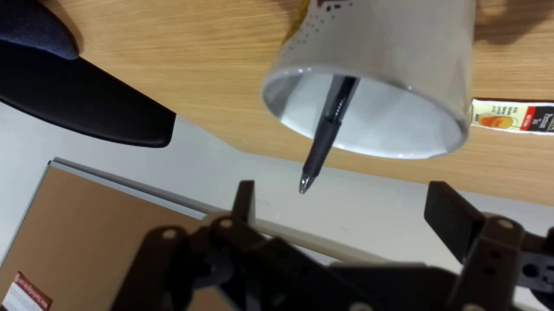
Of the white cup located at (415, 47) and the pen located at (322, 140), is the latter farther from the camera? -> yes
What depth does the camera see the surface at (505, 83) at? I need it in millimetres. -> around 238 millimetres
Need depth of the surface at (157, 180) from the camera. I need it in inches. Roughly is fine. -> around 40 inches
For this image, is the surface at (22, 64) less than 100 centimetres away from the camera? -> yes
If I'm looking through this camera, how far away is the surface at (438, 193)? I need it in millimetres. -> around 146 millimetres
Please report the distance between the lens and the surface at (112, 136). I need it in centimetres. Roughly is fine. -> around 80 centimetres
